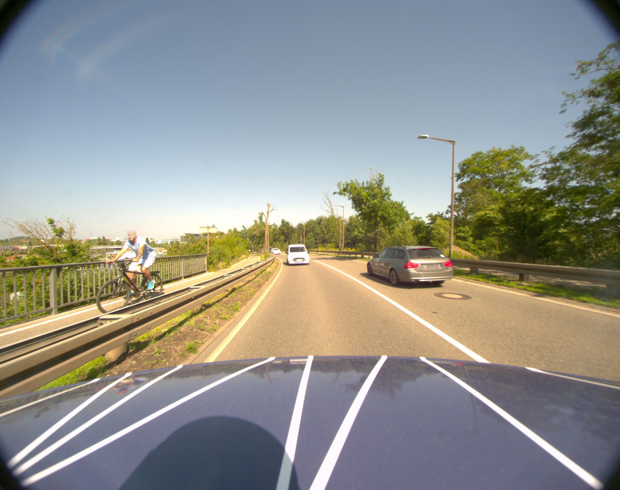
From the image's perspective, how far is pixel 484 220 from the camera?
17521mm

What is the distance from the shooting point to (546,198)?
9400mm

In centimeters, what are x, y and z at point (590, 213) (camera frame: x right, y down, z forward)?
(1144, -138, 892)

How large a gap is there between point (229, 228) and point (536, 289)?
5138 cm

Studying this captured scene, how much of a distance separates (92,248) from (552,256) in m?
21.5

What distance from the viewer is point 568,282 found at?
5.34m

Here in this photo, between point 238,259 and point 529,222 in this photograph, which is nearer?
point 529,222

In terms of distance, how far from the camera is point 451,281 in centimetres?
552

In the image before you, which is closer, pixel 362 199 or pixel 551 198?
pixel 551 198

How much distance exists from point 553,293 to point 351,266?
11.2m

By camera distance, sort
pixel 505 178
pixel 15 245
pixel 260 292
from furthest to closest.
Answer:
1. pixel 505 178
2. pixel 15 245
3. pixel 260 292

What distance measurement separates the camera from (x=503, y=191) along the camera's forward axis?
2709cm

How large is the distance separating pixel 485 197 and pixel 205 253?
2708 cm

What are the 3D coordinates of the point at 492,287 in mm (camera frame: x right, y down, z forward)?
(5886, 1302, 7075)

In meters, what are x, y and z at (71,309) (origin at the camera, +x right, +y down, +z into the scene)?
(-5.22, 1.34, 4.75)

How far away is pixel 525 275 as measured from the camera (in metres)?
6.48

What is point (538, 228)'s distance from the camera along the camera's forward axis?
9.66 metres

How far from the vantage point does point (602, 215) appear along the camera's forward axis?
24.3 feet

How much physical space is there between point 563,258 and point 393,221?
11669mm

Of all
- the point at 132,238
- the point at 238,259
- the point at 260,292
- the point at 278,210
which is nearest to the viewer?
the point at 132,238

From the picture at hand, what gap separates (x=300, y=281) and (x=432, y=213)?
2533 centimetres

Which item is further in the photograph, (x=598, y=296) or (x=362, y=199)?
(x=362, y=199)

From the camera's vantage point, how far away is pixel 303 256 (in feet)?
58.4
